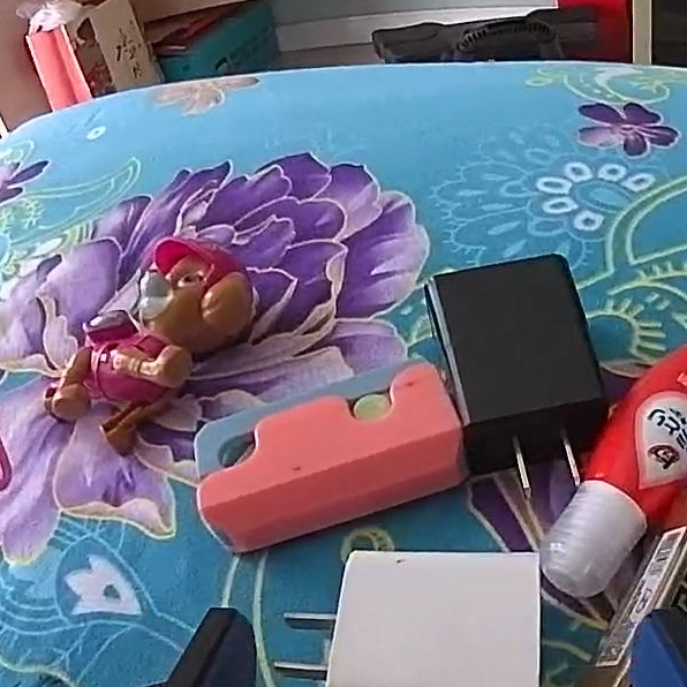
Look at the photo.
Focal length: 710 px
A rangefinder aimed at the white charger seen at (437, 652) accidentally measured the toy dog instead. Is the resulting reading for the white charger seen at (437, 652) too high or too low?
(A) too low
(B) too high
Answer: (B) too high
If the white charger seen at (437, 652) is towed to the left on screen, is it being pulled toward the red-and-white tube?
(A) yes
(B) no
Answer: (B) no
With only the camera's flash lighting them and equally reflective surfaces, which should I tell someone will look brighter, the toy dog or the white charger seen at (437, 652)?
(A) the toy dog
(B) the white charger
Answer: (B) the white charger
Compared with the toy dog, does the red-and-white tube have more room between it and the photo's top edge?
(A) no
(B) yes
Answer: (B) yes
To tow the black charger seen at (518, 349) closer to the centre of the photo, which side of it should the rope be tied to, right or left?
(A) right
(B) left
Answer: (B) left
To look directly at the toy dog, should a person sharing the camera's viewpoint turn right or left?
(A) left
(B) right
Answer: (A) left
